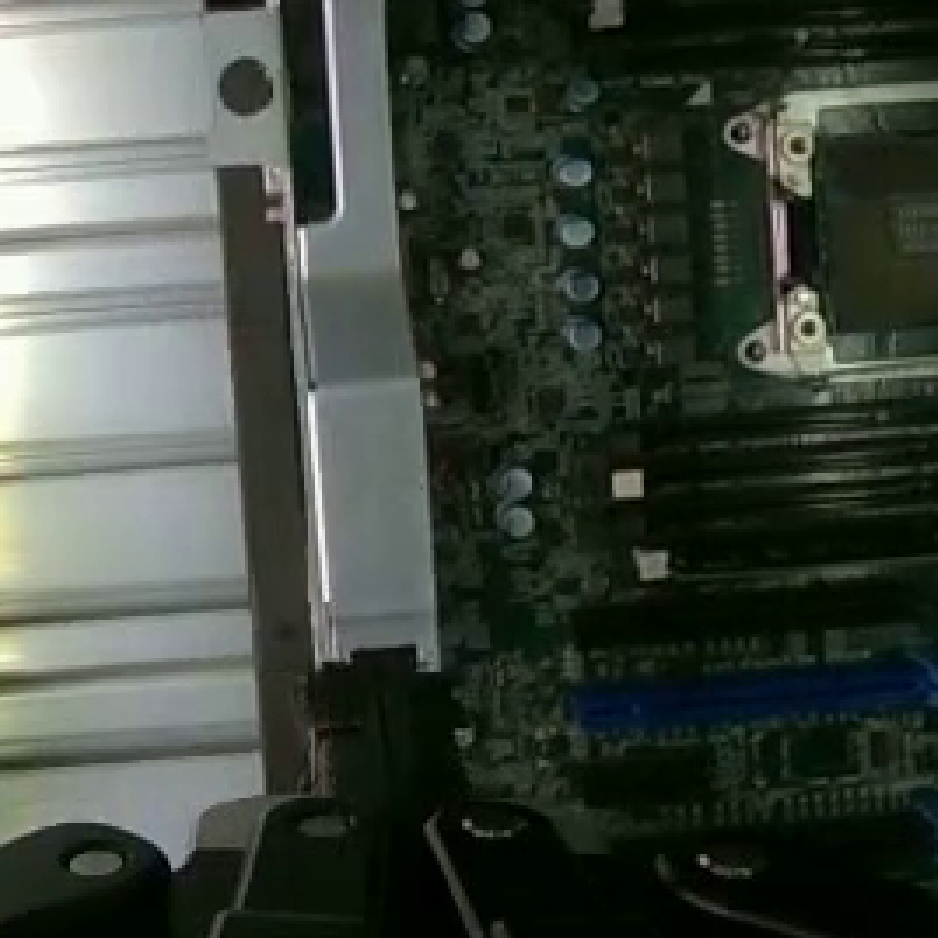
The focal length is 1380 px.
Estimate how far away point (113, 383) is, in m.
0.37
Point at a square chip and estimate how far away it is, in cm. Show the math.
Location: (932, 204)
Edge pixels: (928, 105), (934, 325)
Size in pixels = sqrt((934 - 928)**2 + (325 - 105)**2) = 220 px
True size ~ 5.7 cm
Distance from the camera = focal length * true size / size in pixels = 1380 * 5.7 / 220 = 35.8 cm
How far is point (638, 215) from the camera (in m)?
0.35
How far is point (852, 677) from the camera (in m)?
0.35
